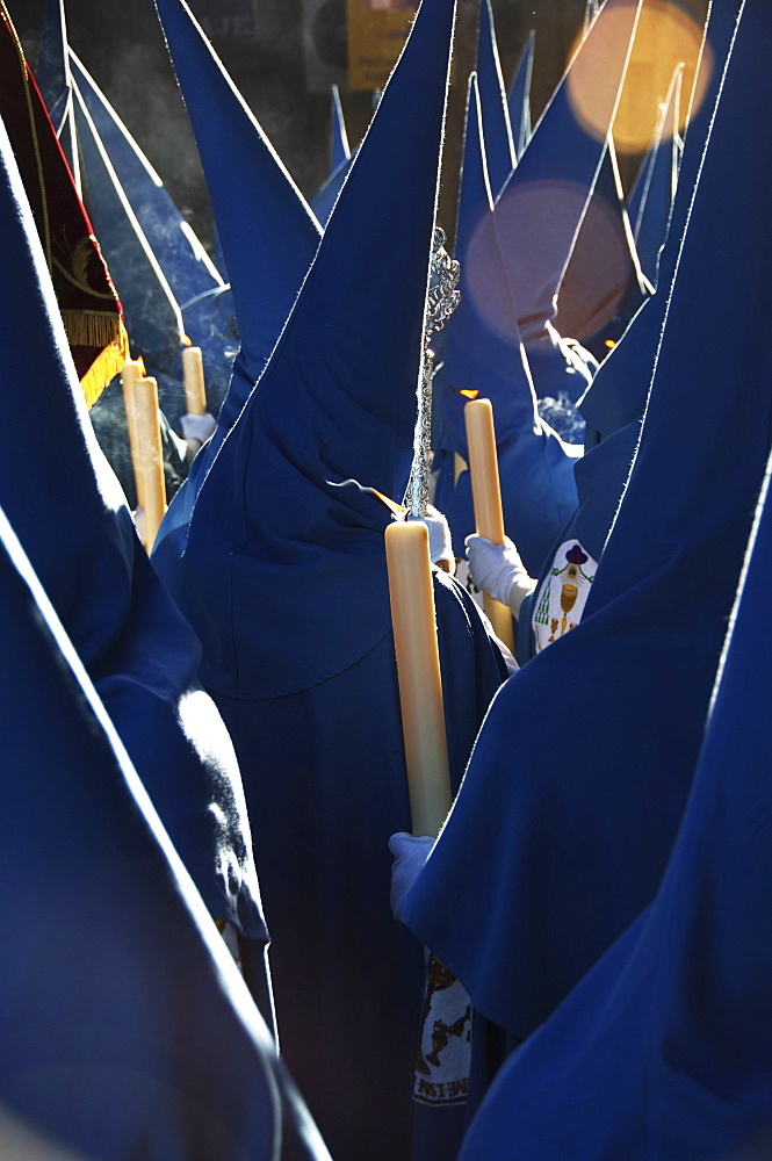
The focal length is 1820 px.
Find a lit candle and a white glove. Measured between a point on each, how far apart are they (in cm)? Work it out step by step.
Lit candle: at (418, 676), depth ≈ 196.6 cm
White glove: at (406, 865), depth ≈ 198.2 cm
Gap in the image plane ≈ 20.8 cm
Depth gap = 198.2 − 196.6 = 1.6 cm
Distance = √(gap in the image plane² + depth gap²) = √(20.8² + 1.6²) = 20.9 cm
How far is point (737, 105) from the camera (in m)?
1.608
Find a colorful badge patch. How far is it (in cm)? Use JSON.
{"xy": [444, 1039], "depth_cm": 189.1}
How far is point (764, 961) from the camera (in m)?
1.301
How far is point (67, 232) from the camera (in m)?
2.229
